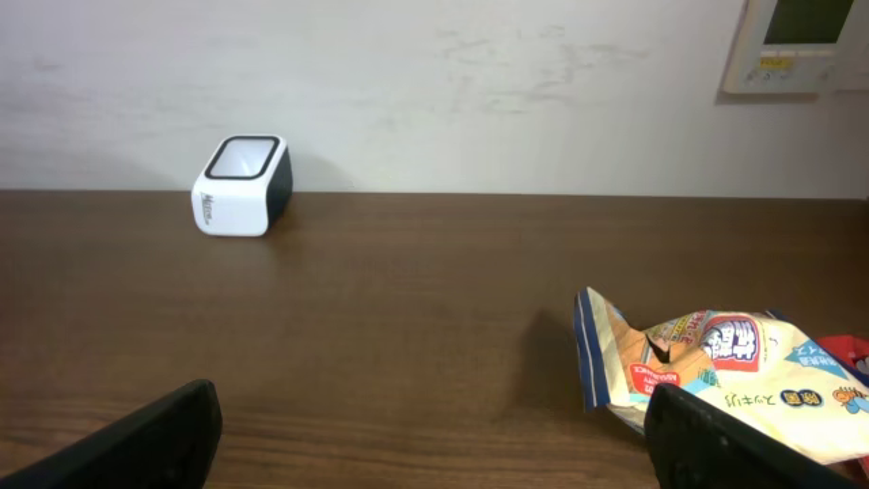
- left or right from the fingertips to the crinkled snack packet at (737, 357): right
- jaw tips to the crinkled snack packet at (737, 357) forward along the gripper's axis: 0.154 m
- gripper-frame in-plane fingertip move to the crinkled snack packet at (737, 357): 0.197 m to the right / 0.113 m down
